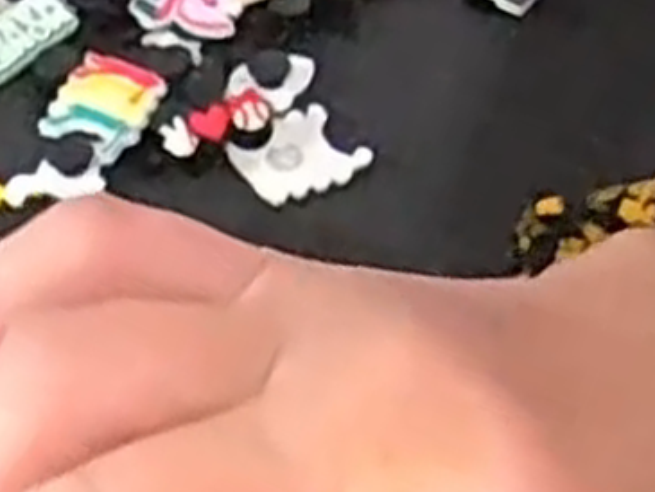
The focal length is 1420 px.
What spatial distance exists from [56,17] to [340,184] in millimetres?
97

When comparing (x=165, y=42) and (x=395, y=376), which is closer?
(x=395, y=376)

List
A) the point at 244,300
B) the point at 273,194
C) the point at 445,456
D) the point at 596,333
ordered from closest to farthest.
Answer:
1. the point at 445,456
2. the point at 244,300
3. the point at 596,333
4. the point at 273,194

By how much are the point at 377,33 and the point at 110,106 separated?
3.19 inches

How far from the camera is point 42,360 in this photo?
0.17 meters

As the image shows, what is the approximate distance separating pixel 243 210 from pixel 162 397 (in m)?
0.20

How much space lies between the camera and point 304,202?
14.48 inches

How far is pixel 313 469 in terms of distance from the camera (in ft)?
0.53

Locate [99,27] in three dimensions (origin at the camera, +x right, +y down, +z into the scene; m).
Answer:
(-0.065, -0.062, 0.401)

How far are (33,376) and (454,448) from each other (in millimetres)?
51

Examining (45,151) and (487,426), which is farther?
(45,151)

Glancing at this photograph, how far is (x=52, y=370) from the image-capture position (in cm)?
17.2

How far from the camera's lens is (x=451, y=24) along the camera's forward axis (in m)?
0.41

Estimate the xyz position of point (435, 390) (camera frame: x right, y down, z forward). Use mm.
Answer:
(13, 17, 169)

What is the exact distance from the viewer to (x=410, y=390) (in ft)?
0.55

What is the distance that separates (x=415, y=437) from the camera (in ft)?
0.54

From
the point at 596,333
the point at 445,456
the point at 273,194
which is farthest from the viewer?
the point at 273,194

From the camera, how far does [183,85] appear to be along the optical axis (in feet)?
1.26

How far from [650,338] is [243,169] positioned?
0.575 feet

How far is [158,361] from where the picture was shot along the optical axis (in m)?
0.17

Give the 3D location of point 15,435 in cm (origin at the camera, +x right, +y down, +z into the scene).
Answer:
(-3.7, 2.3, 17.0)

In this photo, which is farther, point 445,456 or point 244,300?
point 244,300
